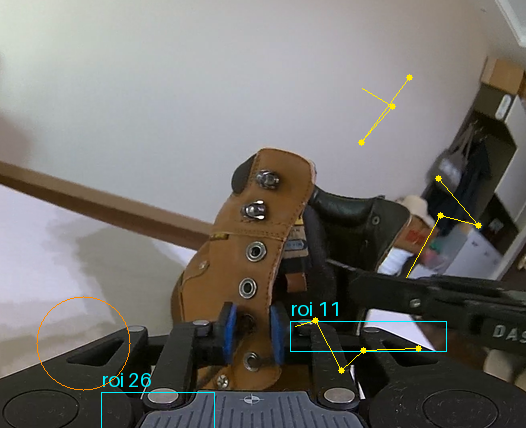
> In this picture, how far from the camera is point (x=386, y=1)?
1.27 m
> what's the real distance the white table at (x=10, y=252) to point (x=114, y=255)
0.11 m
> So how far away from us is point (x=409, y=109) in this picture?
1.65 m
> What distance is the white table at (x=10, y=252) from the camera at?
0.20 m
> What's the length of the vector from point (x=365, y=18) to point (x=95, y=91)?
1.42 m
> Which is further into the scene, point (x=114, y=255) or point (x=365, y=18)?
point (x=365, y=18)
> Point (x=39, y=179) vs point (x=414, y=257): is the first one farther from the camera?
no
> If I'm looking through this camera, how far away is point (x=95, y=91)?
1.18 m
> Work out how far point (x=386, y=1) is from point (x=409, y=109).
0.69 m
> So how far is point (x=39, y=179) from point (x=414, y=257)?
2.40 m
